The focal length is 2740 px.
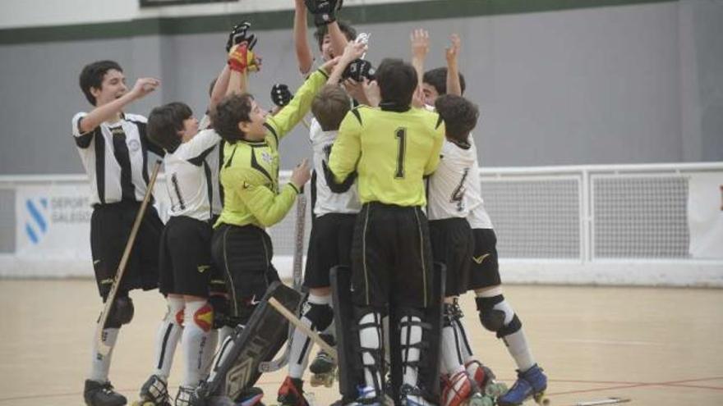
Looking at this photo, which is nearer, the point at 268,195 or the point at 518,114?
the point at 268,195

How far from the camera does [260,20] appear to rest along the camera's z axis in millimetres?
40750

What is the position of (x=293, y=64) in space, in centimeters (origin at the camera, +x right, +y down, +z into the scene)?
(-101, -206, 4056)

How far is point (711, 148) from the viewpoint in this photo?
34.9 m

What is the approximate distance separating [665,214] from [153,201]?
42.3 ft

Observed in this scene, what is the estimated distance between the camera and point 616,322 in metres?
23.6

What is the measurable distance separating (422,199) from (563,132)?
2335cm

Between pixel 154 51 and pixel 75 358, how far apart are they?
2149 cm

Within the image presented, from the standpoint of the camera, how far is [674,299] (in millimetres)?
27078

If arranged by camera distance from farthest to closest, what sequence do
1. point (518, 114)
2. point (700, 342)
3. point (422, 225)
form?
1. point (518, 114)
2. point (700, 342)
3. point (422, 225)

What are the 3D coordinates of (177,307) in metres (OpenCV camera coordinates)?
(-1.07, 0.61, 15.94)

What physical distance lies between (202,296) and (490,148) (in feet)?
77.0

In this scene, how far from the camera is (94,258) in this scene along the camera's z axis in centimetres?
1661

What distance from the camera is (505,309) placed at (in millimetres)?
15547

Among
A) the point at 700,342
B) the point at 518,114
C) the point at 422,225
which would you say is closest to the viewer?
the point at 422,225

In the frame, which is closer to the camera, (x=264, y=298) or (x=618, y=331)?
(x=264, y=298)

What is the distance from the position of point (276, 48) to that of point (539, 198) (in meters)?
10.8

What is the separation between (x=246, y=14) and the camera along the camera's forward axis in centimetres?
4094

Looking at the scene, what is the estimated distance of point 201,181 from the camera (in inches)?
617

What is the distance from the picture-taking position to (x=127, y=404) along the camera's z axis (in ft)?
53.9

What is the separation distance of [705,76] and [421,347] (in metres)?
21.1

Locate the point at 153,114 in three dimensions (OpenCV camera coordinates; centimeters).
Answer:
(-122, -52, 1600)

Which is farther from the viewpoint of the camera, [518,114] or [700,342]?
[518,114]
